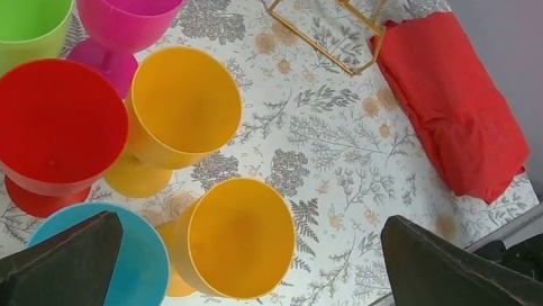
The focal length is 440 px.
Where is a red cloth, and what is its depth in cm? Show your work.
Position in the image: (472, 138)
Endpoints: (408, 21), (502, 192)
Size in the image = sqrt((502 - 408)^2 + (192 - 21)^2) = 195 px
Physical size ≈ 30.6 cm
Distance from the camera = focal length * physical size / size in the image = 440 * 30.6 / 195 = 69.0 cm
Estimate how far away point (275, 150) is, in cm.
53.2
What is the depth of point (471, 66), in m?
0.70
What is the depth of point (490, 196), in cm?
67.2
